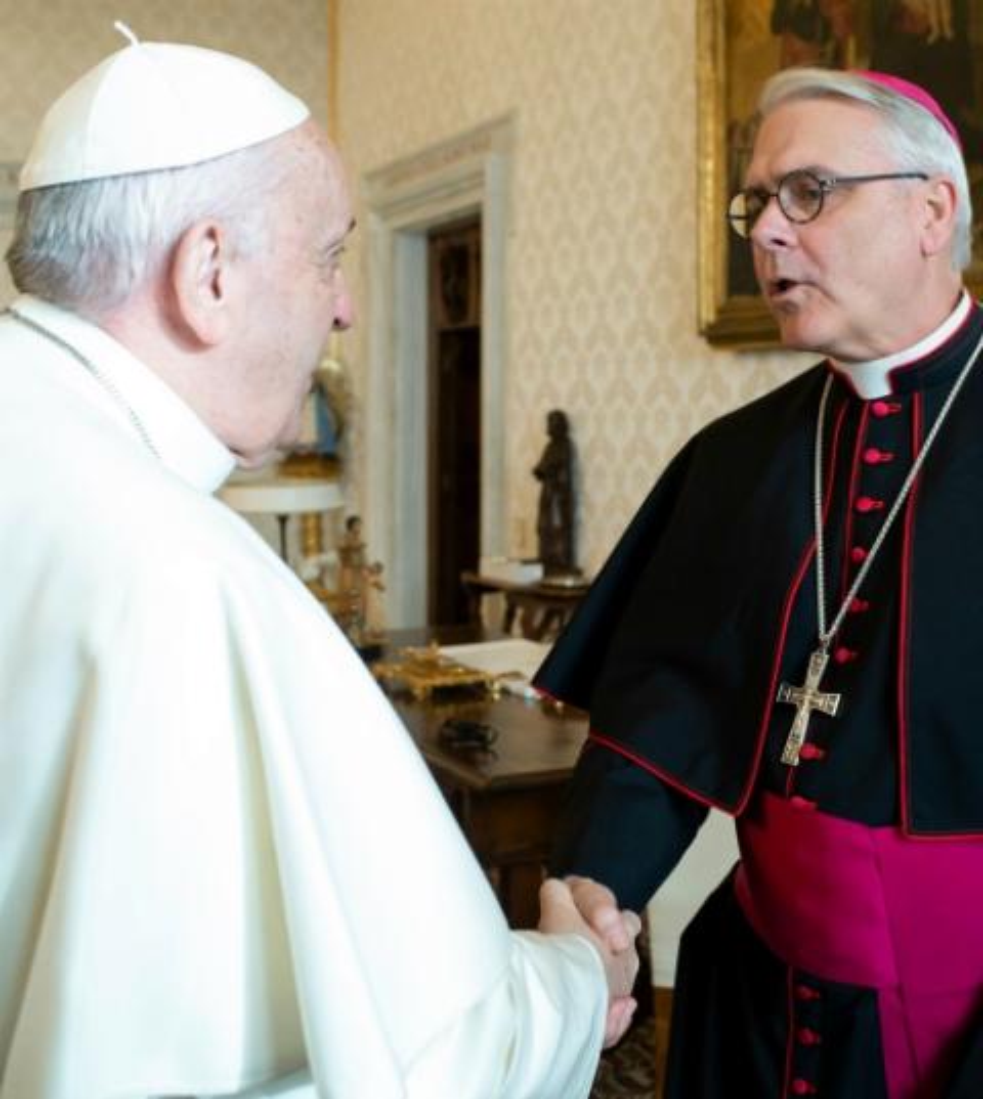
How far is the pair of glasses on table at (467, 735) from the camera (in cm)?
321.5
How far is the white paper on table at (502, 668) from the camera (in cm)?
416.4
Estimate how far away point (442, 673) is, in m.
3.870
